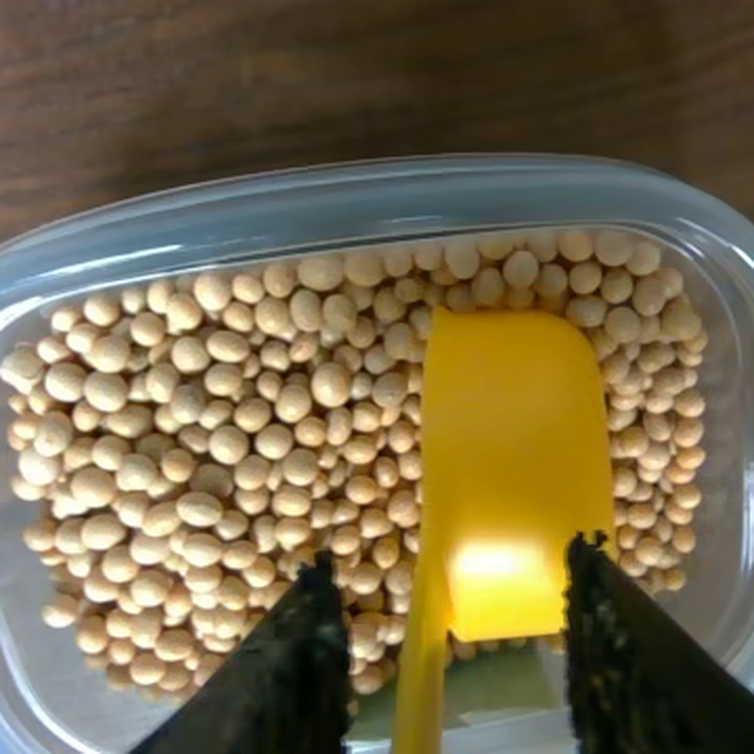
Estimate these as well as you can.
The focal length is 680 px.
Q1. Check the distance from my fingertips to the yellow scoop.
a) 0.04 m b) 0.03 m c) 0.06 m
A1. b) 0.03 m

